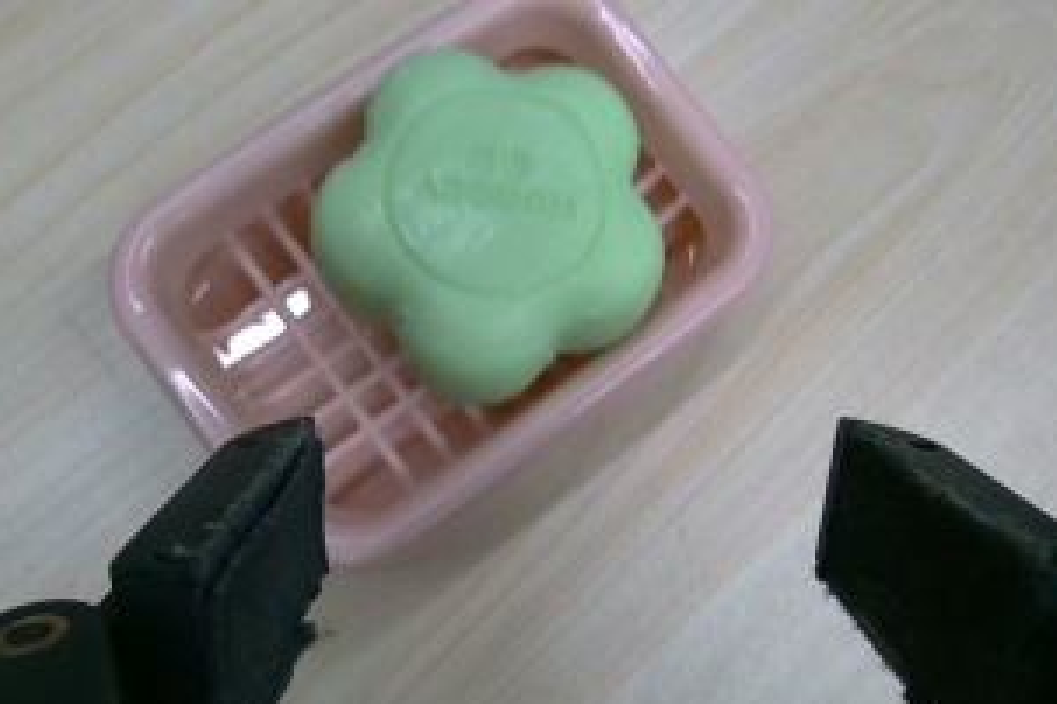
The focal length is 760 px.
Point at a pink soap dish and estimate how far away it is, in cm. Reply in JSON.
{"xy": [264, 359], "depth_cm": 16.7}
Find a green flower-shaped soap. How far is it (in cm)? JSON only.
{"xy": [484, 225], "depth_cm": 13.4}
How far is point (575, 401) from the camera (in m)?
0.15
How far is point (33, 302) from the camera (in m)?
0.17
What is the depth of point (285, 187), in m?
0.17
